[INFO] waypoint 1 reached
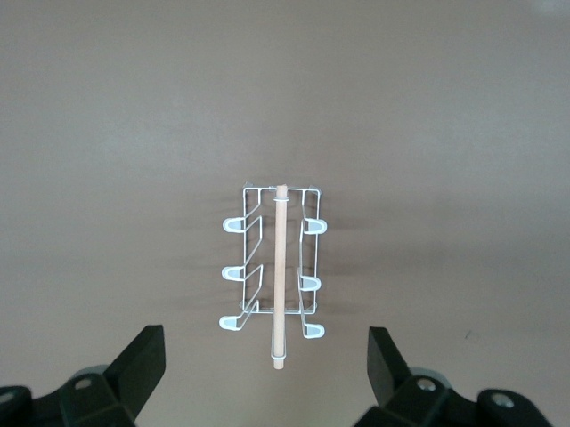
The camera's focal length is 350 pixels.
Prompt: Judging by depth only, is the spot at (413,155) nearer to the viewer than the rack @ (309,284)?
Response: No

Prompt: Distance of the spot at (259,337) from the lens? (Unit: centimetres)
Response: 65.1 cm

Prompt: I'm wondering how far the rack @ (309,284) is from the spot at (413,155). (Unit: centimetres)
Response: 30.7 cm

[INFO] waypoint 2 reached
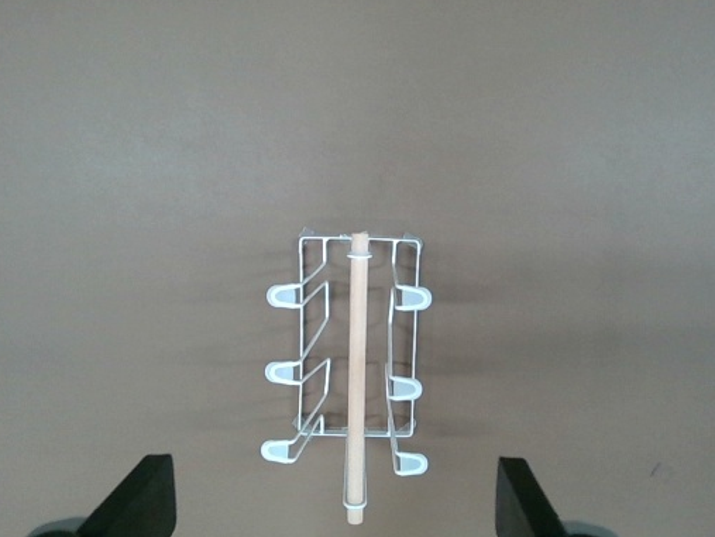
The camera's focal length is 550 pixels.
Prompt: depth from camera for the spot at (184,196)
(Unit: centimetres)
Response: 61.1 cm

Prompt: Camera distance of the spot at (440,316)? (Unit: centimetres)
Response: 62.1 cm

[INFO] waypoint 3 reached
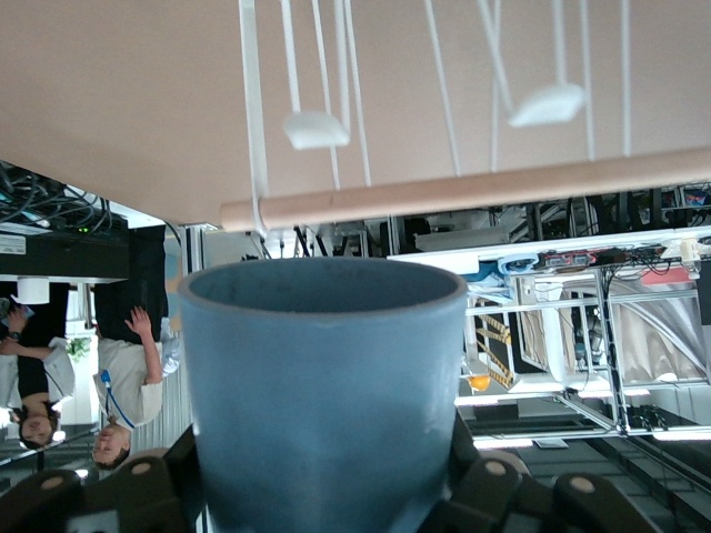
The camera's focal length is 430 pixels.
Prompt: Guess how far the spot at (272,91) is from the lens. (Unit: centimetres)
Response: 41.8 cm

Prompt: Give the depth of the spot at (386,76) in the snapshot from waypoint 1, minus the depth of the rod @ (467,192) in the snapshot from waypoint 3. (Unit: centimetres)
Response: 40.3 cm

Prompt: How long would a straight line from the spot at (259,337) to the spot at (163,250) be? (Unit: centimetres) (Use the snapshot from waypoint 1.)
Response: 24.2 cm

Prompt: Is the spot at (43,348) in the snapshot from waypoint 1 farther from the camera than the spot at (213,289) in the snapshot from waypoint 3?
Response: Yes

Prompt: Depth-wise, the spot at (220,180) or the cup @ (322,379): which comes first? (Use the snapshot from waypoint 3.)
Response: The cup @ (322,379)

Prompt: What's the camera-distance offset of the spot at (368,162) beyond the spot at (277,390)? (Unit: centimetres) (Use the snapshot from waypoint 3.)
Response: 54.8 cm

